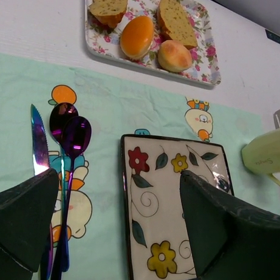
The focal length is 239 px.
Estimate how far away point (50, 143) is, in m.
0.313
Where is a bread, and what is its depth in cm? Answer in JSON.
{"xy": [137, 36], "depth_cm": 37.9}
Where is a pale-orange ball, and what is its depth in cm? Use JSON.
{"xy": [174, 56], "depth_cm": 41.3}
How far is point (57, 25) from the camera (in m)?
0.370
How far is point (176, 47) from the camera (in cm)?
41.9
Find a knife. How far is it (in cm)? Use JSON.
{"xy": [38, 142], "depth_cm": 30.5}
